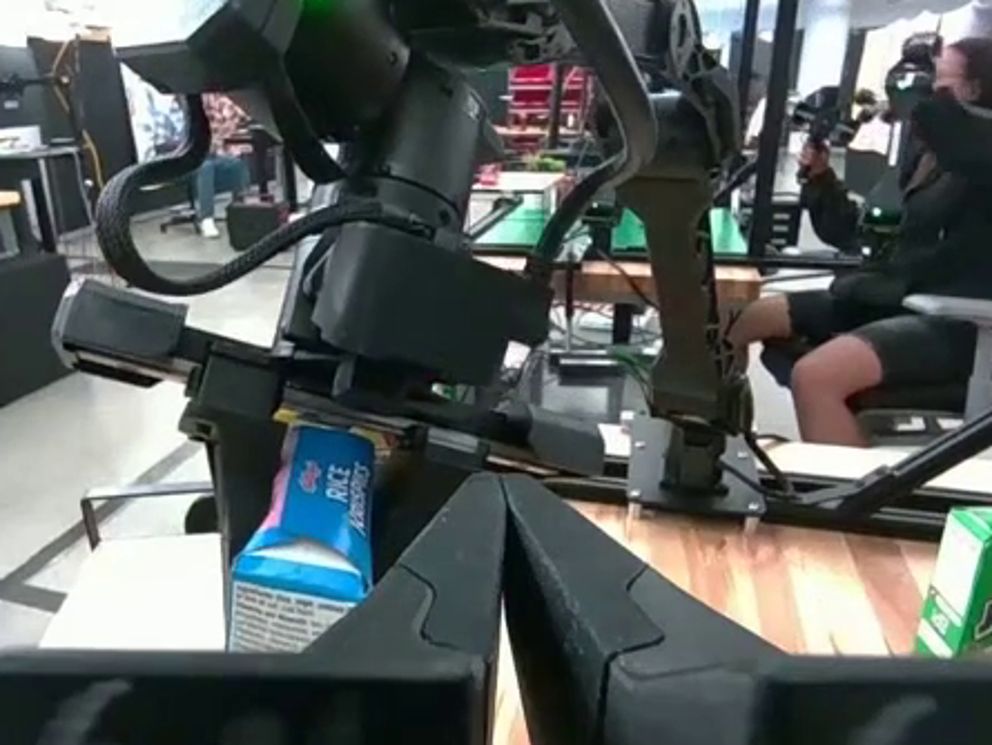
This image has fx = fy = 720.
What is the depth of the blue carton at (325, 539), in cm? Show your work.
True span ≈ 3.2 cm
Opposite edges: (255, 537), (368, 541)
Span in the image = √((368 - 255)² + (541 - 537)²) = 113 px
Distance = focal length · true span / span in the image = 720 · 3.2 / 113 = 20.4 cm
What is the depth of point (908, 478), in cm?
63.6
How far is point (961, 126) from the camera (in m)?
1.472
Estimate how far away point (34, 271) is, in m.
3.256
